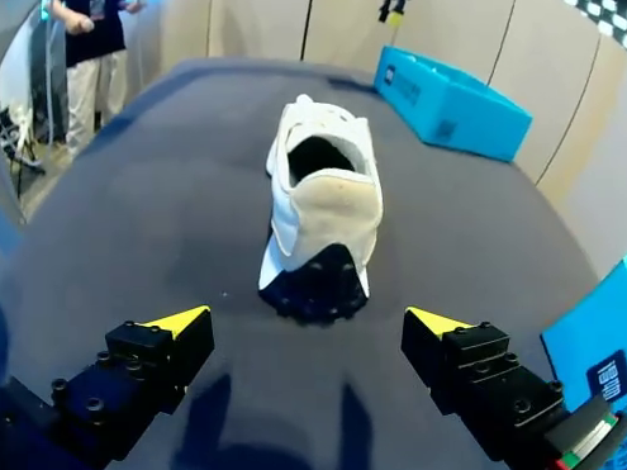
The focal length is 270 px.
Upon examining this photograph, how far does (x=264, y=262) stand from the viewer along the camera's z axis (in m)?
0.236

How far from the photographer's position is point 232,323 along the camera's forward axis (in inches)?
7.78

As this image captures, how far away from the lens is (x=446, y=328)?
0.087 metres

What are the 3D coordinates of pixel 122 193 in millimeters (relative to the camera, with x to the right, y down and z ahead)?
(-237, -47, 266)

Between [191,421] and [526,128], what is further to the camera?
[526,128]

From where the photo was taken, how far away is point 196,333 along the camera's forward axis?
102mm

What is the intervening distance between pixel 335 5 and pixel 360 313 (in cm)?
178.1

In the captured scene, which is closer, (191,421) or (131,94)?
(191,421)

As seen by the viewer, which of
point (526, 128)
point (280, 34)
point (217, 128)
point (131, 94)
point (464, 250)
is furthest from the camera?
point (131, 94)

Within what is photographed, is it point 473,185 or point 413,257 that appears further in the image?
point 473,185

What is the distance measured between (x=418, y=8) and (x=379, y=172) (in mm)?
1773

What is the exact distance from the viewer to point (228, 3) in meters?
1.233

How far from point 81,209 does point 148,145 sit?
15.6cm

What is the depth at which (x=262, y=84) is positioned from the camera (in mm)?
575

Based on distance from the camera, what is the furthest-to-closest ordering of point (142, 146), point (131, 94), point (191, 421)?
point (131, 94)
point (142, 146)
point (191, 421)

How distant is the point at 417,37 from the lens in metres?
1.374

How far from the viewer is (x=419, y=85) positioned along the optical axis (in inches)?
18.48

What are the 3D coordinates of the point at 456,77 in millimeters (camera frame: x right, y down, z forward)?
(489, -518, 690)

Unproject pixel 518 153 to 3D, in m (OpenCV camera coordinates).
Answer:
(1.714, -0.633, 1.657)

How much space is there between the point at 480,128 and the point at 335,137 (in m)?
0.454

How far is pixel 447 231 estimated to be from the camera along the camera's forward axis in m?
0.314

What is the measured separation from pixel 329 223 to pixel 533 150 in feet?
7.900

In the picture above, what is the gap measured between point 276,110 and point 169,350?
1.581 feet
